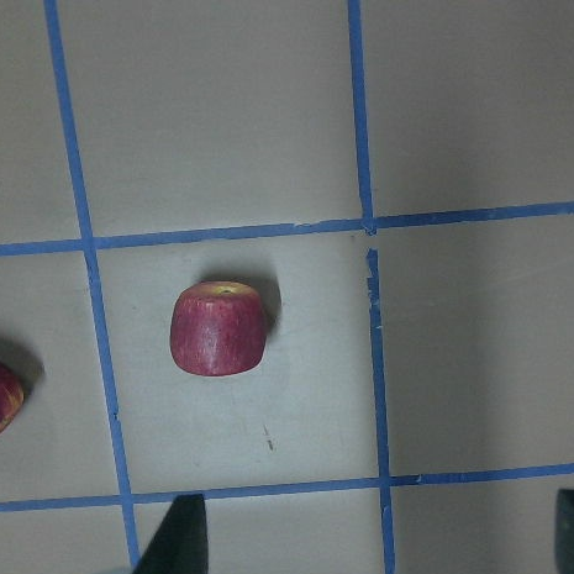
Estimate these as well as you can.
gap fingertips the apple at (x=219, y=326)	29.8cm.
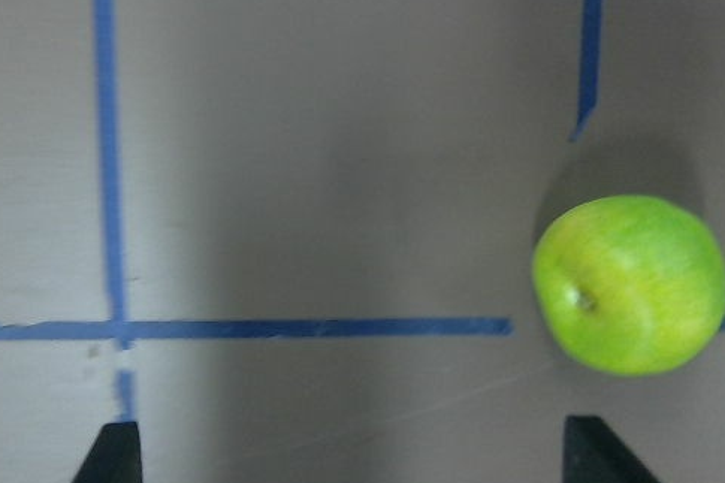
gap fingertips the apple at (x=630, y=275)	20.5cm.
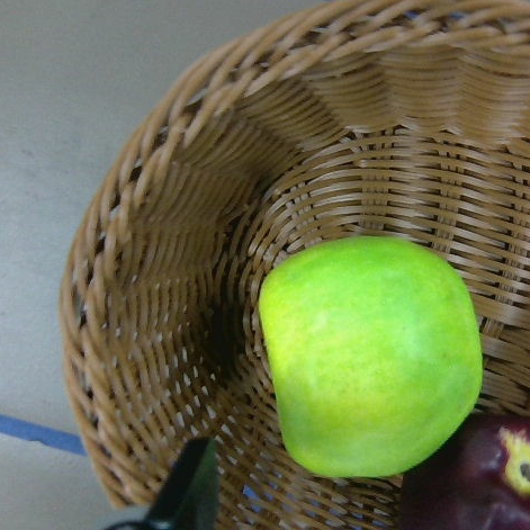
gap fingertips the basket at (x=494, y=129)	13.4cm.
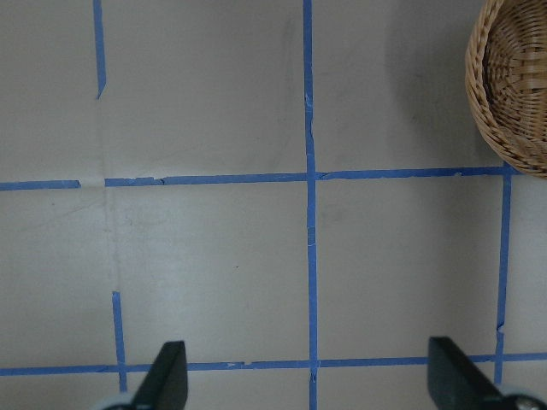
gap fingertips the basket at (x=506, y=57)	43.9cm.
